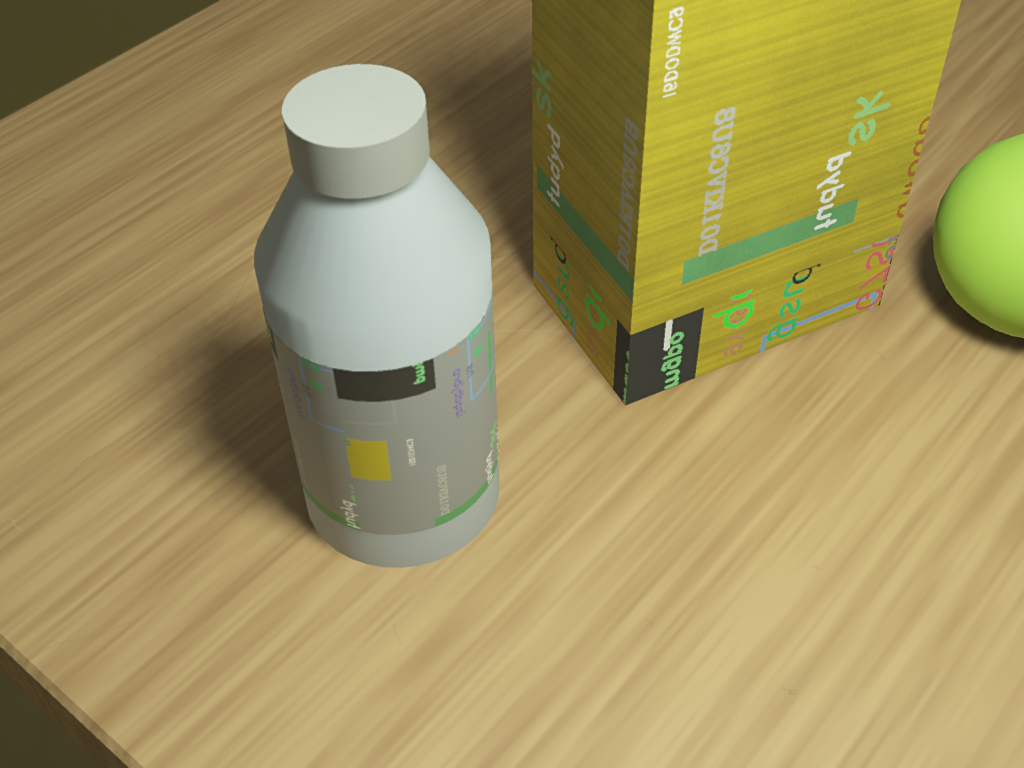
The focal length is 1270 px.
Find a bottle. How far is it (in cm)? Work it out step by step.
Pixel: (381, 323)
Edge pixels: (269, 338), (492, 292)
Span in pixels = √((492 − 269)² + (338 − 292)²) = 228 px
True span ≈ 5.3 cm
Depth = focal length × true span ÷ span in pixels = 1270 × 5.3 ÷ 228 = 29.5 cm
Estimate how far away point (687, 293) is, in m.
0.357
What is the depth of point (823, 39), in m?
0.314
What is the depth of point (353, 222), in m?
0.269
